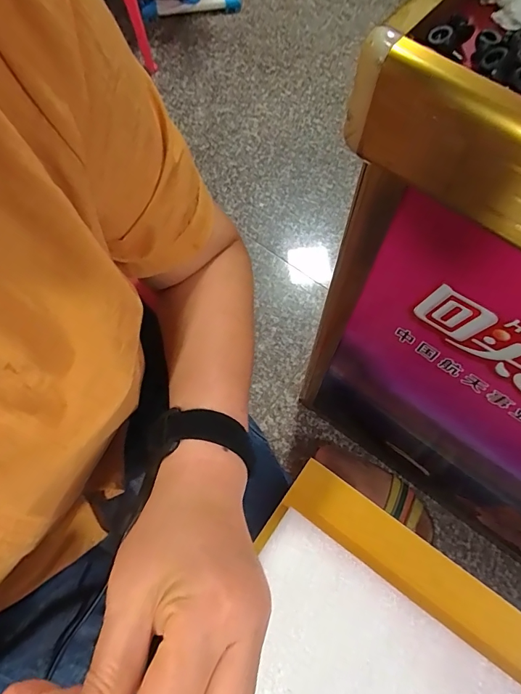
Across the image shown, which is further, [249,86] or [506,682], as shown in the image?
[249,86]

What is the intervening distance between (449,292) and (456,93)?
16.1cm

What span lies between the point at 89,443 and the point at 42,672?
0.199 metres

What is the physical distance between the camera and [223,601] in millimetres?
170

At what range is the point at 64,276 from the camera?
0.683 feet

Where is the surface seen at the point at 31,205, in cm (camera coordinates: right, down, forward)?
(-9.8, -6.1, 18.5)

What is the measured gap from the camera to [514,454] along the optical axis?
442mm

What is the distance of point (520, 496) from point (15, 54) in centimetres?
63.5

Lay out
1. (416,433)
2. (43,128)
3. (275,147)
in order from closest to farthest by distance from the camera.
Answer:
(43,128)
(416,433)
(275,147)

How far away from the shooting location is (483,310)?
0.314m

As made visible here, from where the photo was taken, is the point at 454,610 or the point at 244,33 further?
the point at 244,33

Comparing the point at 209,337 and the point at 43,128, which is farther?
the point at 209,337

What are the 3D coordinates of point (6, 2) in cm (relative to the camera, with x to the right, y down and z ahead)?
(-9.3, -12.7, 15.8)

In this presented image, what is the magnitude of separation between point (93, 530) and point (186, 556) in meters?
0.167

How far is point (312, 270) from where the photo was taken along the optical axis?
947 mm

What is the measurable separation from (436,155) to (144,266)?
201 mm

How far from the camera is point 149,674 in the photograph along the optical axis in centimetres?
16.0

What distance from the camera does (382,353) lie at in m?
0.465

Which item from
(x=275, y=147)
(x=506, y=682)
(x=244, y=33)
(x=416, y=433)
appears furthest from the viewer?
(x=244, y=33)

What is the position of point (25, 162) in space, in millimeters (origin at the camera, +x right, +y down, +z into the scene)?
(-94, -75, 173)

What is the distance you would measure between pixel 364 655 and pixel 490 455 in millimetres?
306

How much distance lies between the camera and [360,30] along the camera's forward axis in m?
1.140

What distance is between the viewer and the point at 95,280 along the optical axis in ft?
0.707
